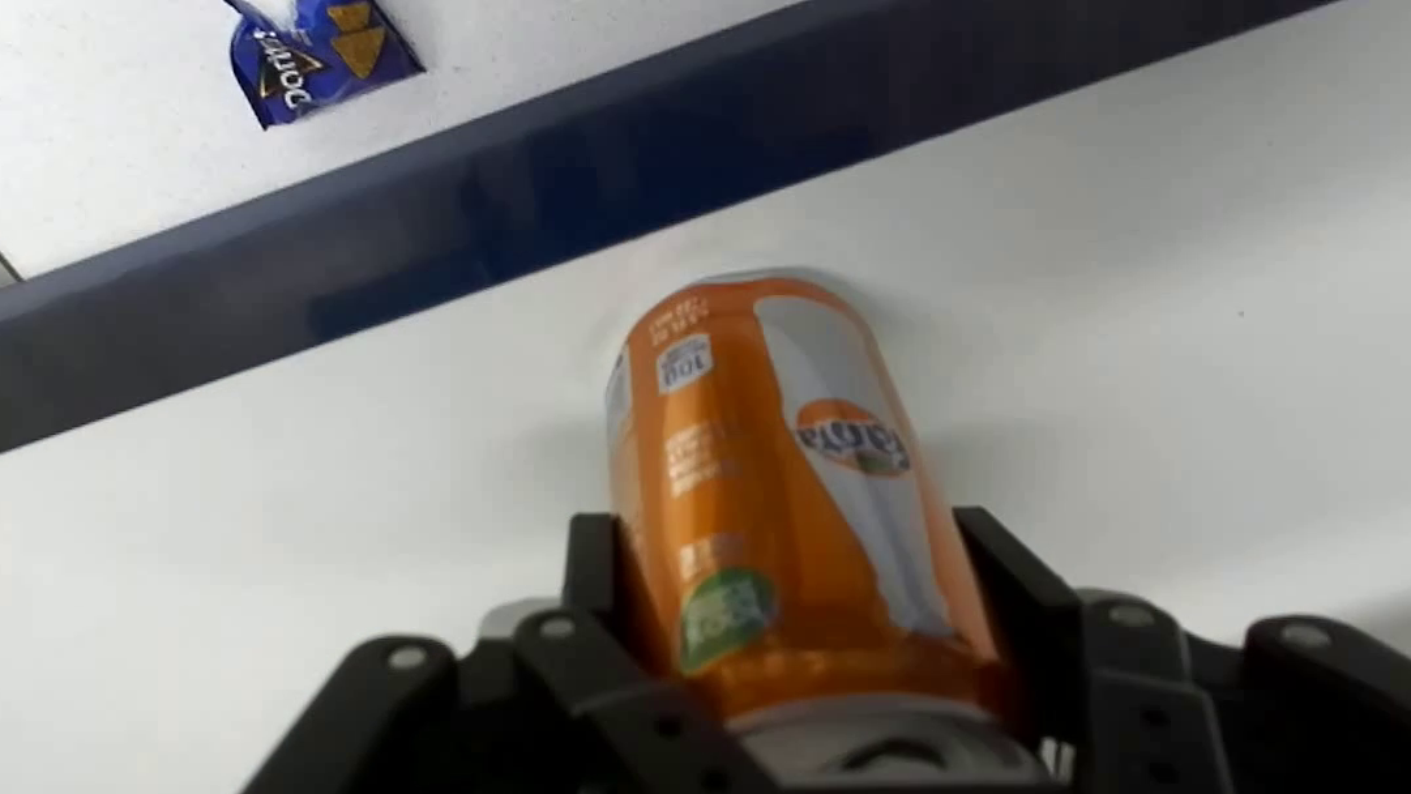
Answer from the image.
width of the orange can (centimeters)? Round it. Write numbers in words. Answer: Five centimetres
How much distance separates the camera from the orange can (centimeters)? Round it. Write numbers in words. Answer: Twelve centimetres
